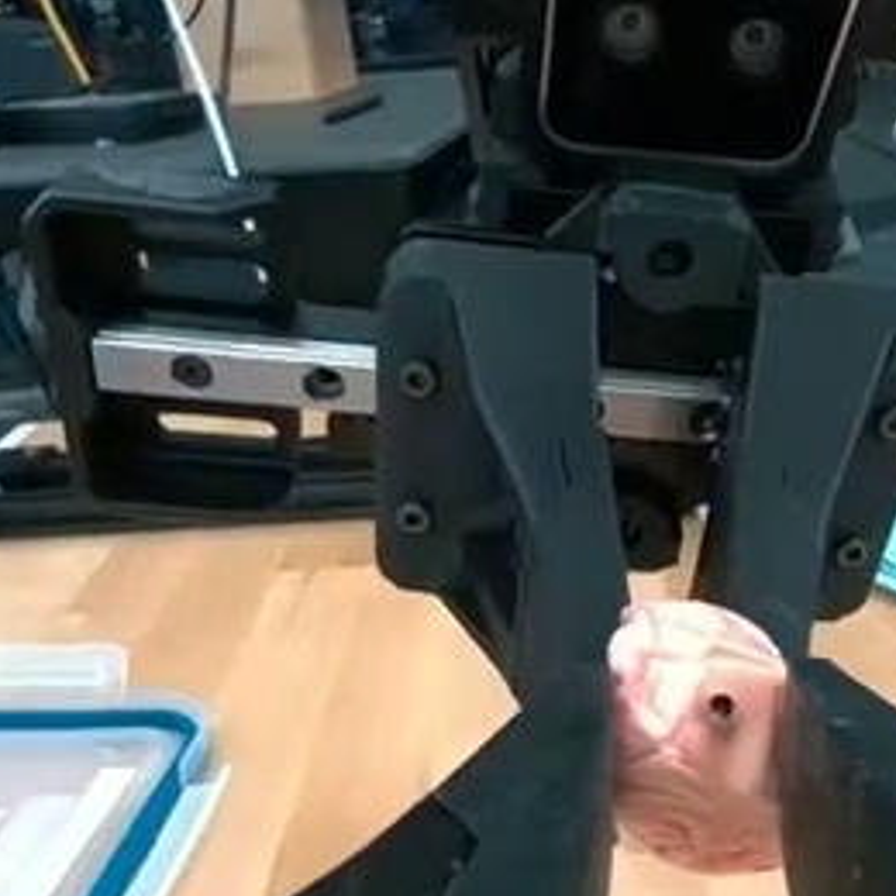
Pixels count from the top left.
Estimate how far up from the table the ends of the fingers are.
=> roughly 0.197 meters
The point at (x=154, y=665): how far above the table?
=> roughly 0.000 meters
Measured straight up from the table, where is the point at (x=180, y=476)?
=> roughly 0.188 meters
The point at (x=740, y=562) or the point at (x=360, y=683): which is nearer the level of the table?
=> the point at (x=360, y=683)
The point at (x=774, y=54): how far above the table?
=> roughly 0.248 meters
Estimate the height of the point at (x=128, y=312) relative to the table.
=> roughly 0.217 meters
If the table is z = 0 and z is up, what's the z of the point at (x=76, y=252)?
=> roughly 0.228 meters
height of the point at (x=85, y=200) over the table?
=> roughly 0.236 meters
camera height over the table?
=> roughly 0.265 meters
